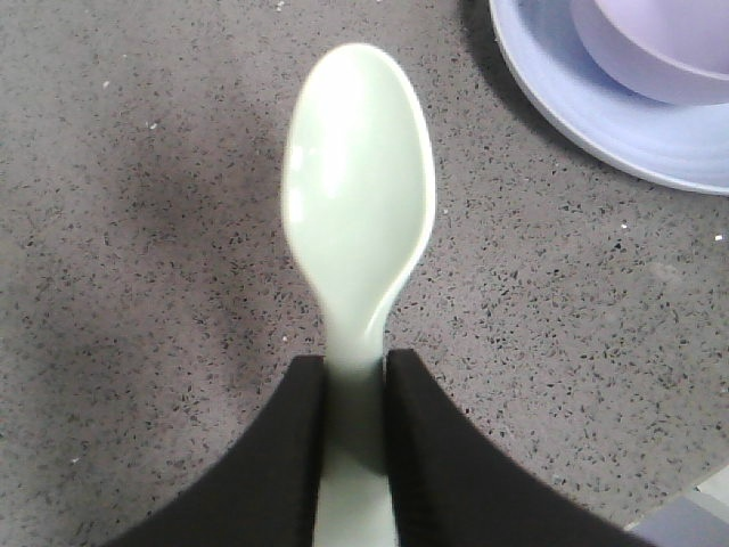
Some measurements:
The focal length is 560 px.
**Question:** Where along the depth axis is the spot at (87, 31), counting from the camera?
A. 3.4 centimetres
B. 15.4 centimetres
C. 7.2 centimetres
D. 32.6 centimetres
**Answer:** D. 32.6 centimetres

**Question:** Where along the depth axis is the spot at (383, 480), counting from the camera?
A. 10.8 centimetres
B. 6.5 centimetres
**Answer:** A. 10.8 centimetres

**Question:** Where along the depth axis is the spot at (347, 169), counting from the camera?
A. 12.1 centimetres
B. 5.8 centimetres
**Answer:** A. 12.1 centimetres

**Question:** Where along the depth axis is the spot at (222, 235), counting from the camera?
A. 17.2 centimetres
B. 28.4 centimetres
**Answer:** B. 28.4 centimetres

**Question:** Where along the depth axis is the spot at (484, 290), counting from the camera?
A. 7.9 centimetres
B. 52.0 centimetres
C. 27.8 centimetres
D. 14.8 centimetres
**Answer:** C. 27.8 centimetres

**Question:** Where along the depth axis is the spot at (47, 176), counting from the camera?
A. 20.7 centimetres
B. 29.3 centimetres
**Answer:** B. 29.3 centimetres

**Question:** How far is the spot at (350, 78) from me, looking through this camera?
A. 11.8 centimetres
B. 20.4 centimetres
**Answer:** A. 11.8 centimetres

